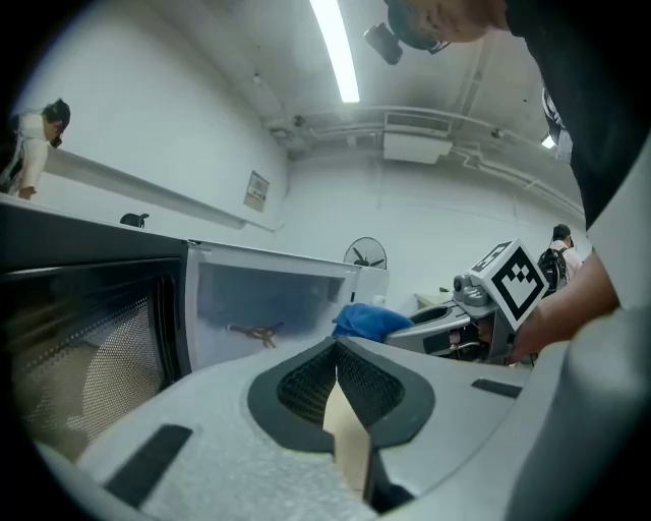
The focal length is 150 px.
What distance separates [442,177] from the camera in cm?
205.9

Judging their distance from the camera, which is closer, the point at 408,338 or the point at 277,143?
the point at 408,338

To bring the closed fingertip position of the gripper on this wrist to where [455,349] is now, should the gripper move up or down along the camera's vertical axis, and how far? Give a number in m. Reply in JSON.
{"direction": "down", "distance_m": 0.038}

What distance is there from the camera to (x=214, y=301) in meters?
0.39

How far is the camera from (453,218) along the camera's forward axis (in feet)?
6.57

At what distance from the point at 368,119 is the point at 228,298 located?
286.2 centimetres

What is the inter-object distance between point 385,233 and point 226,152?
2.50 m

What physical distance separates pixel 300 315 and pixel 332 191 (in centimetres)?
250.1

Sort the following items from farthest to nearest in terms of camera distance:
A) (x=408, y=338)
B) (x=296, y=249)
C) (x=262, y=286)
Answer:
(x=296, y=249)
(x=262, y=286)
(x=408, y=338)

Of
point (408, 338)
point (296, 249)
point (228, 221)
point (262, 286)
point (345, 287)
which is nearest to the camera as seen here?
point (408, 338)

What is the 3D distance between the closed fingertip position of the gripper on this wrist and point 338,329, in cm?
6.2

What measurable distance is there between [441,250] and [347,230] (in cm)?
150.7

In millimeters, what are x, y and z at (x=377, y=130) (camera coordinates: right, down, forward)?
(730, -1989, 1894)

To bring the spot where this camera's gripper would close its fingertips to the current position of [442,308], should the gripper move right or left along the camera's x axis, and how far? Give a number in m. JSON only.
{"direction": "right", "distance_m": 0.143}

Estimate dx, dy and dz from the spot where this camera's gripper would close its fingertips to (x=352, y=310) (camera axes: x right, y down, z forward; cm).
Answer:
(1.9, 0.7, 6.8)

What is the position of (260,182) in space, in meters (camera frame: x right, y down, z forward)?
(-1.121, -1.259, 2.216)

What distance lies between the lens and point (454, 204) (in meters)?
2.00

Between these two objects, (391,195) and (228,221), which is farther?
(391,195)

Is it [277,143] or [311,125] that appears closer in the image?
[311,125]

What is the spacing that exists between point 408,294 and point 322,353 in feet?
7.86

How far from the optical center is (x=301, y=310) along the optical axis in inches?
18.61

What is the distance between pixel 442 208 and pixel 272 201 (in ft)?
9.42

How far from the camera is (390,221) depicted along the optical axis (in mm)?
2270

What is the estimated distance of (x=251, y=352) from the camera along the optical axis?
11.01 inches

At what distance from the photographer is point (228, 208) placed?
1777 millimetres

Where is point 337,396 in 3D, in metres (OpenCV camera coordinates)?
(0.014, 0.264, 0.240)

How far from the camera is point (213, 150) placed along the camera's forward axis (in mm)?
1337
